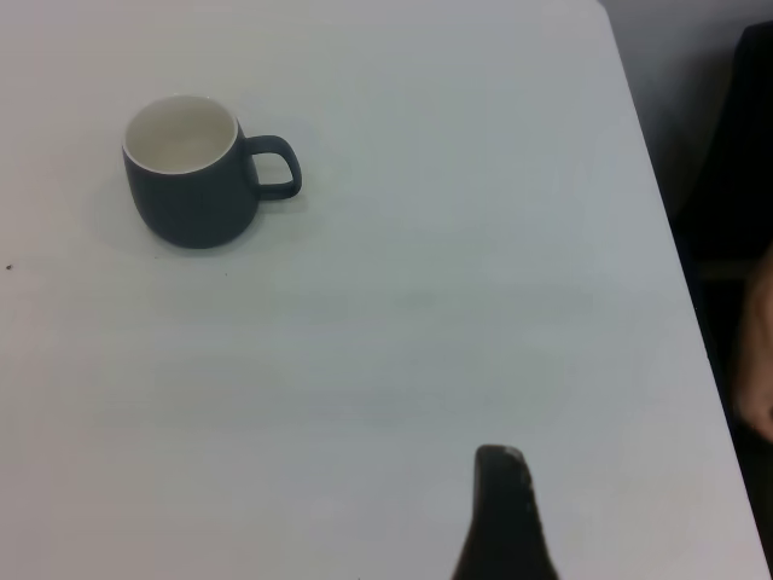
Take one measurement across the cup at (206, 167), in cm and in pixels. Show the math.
Real span ≈ 11.4 cm
Edges: (158, 100), (247, 225)
Span in the image = √((247 - 158)² + (225 - 100)²) = 153 px
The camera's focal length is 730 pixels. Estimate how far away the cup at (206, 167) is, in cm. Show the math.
Distance = focal length × real span / span in the image = 730 × 11.4 / 153 = 54.4 cm
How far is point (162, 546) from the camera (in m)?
0.459
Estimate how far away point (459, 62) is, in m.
0.700
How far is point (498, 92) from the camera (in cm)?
67.8
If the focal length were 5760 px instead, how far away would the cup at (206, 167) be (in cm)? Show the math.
Distance = focal length × real span / span in the image = 5760 × 11.4 / 153 = 429.2 cm
